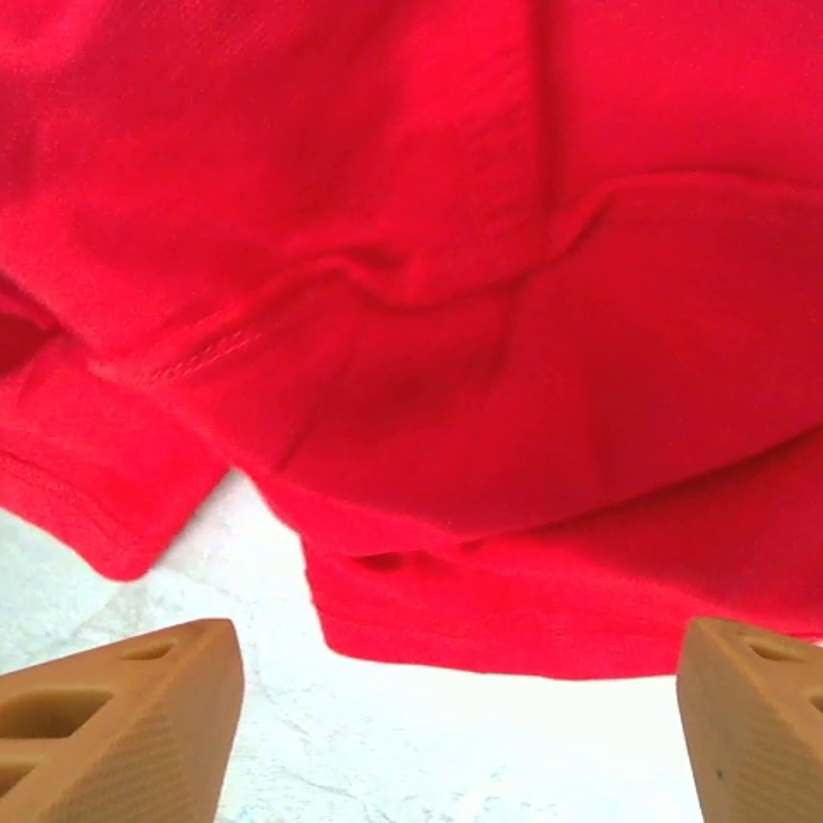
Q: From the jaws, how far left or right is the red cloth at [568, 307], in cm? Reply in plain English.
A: 1.8 centimetres to the right or so.
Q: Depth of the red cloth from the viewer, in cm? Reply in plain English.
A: About 11.7 centimetres from the camera.
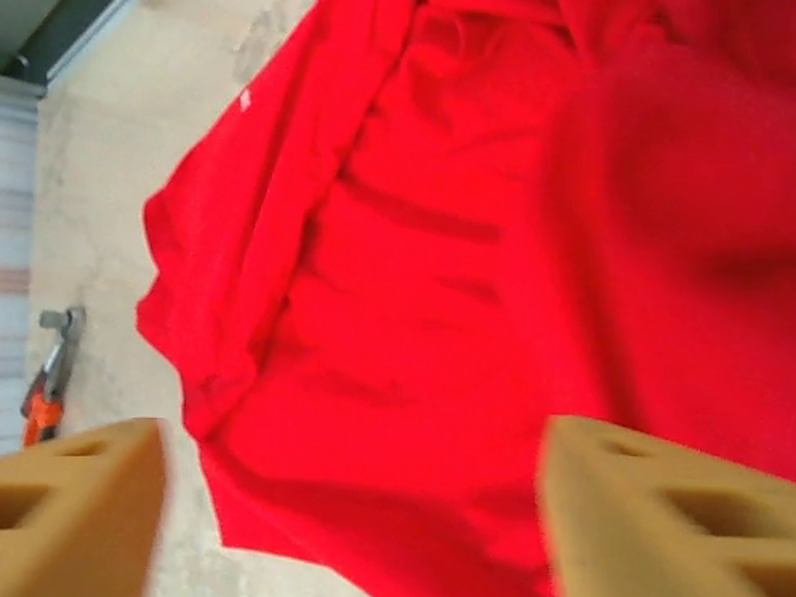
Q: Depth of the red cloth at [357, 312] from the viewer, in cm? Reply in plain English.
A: About 33.5 centimetres from the camera.
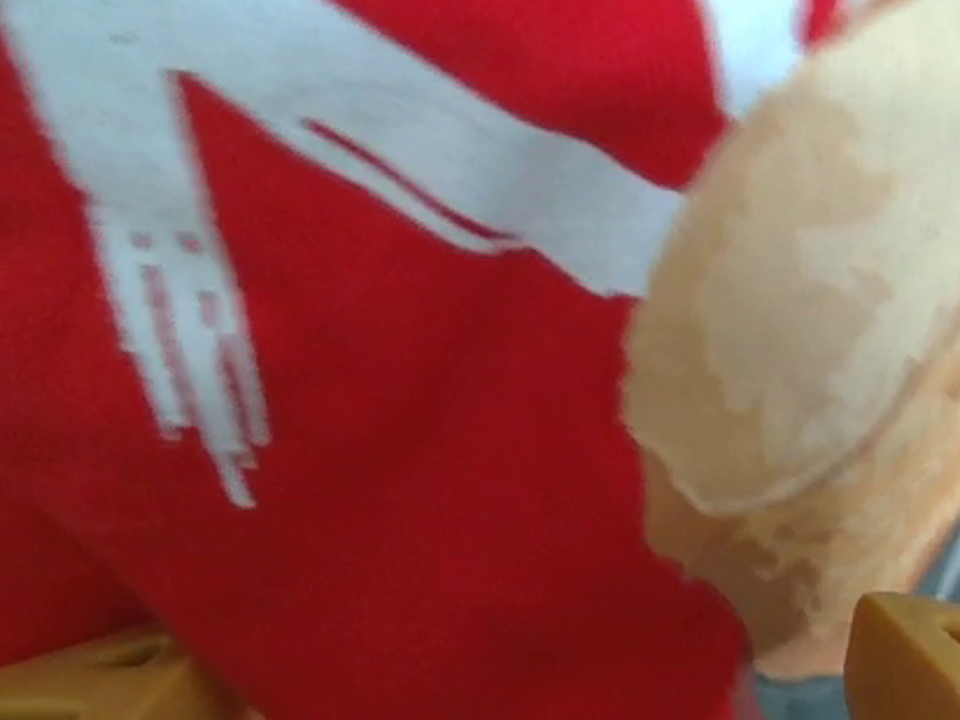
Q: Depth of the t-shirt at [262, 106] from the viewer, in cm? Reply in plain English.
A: About 6.6 centimetres from the camera.
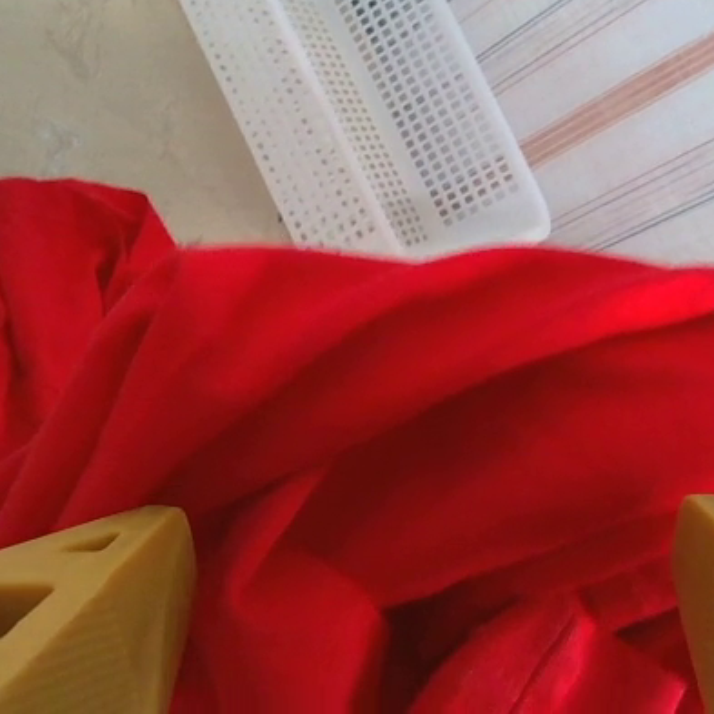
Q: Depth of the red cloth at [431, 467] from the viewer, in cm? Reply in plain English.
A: About 10.4 centimetres from the camera.
